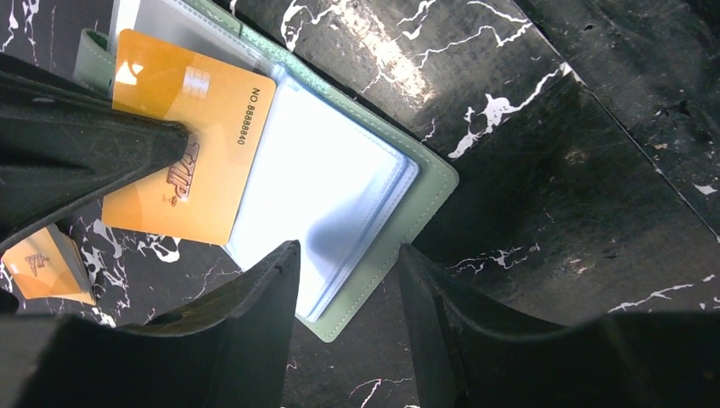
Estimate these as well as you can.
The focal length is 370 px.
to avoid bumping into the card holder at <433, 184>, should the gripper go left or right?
left
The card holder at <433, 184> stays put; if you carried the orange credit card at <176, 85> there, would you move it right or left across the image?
right
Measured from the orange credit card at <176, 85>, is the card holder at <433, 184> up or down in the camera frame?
down
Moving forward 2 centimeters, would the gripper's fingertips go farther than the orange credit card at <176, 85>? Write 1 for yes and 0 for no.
0
